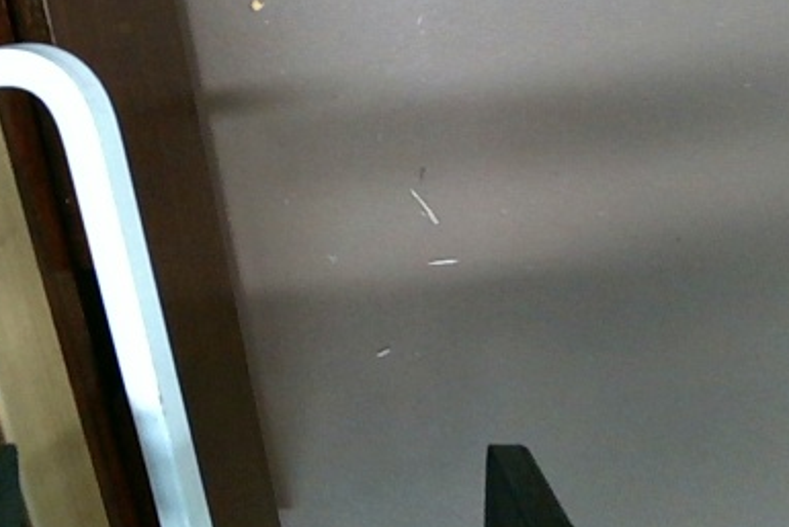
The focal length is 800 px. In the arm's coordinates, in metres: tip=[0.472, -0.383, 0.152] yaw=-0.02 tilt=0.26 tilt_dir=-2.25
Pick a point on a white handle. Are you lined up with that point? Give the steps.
White handle: at (54, 74)
Where the gripper would land: (340, 207)
Gap right in the image ≈ -0.037 m
Gap up in the image ≈ 0.080 m
Image right, in the arm's axes = (cos(yaw), sin(yaw)) = (cos(-0.02), sin(-0.02)) = (1.000, -0.020)
Image up, in the arm's axes = (-sin(yaw), cos(yaw)) = (0.020, 1.000)
Move = gap right * image right + gap up * image up = -0.037 * (1.000, -0.020) + 0.080 * (0.020, 1.000) = (-0.035, 0.081) m
New position = tip + move = (0.472, -0.383) + (-0.035, 0.081) = (0.437, -0.302) m
Distance to move = sqrt((-0.035)^2 + 0.081^2) = 0.088 m
Lined up (within 0.02 m)? 0.088 >= 0.02, so no
